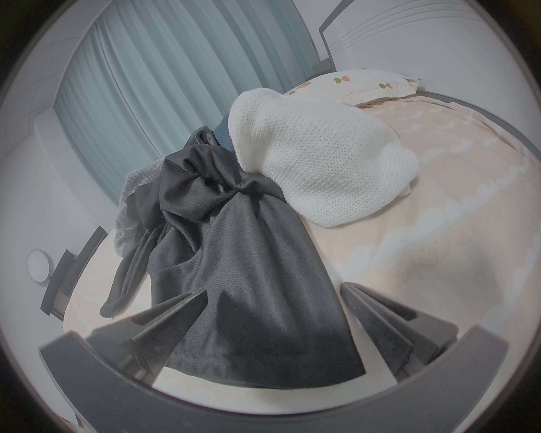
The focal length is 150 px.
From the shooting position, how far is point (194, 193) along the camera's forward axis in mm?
132

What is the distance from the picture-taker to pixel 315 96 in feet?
0.312

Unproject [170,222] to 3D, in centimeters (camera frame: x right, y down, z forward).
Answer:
(-11.2, 0.7, 14.5)

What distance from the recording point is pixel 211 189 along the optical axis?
0.133m

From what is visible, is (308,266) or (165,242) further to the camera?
(165,242)

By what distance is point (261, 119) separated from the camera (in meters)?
0.088

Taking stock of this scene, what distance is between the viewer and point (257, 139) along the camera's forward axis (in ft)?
0.320

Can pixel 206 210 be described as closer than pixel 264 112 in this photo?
No

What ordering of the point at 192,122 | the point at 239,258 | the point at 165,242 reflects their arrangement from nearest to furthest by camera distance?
the point at 239,258 < the point at 165,242 < the point at 192,122

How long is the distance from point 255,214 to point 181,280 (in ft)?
0.296

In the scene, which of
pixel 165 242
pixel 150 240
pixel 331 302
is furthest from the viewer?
pixel 150 240

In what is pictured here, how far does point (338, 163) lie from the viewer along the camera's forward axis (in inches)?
3.43

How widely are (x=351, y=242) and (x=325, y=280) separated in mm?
31

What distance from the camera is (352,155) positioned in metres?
0.084

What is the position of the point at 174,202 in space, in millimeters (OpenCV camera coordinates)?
(-98, -15, 133)

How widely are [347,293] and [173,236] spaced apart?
0.540 ft

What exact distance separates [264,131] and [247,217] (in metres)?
0.067

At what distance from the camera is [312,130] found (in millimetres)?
86

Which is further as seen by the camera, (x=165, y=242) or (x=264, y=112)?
(x=165, y=242)

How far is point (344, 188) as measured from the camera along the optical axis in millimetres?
91

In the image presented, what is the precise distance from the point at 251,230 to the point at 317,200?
55 mm

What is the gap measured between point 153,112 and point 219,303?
5.631 feet

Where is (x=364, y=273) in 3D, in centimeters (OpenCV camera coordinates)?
(5.3, 3.2, 7.1)
